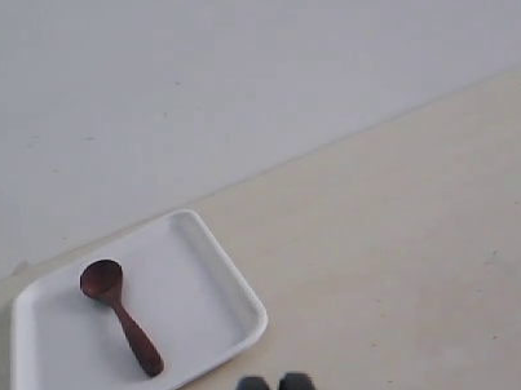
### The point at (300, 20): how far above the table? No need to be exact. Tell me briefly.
Its height is 0.13 metres.

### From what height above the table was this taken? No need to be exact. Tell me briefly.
It's 0.28 metres up.

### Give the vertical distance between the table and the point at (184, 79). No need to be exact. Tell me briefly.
It's 0.12 metres up.

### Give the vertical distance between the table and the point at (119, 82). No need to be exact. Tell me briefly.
It's 0.14 metres up.

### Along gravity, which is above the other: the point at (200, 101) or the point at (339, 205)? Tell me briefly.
The point at (200, 101) is higher.

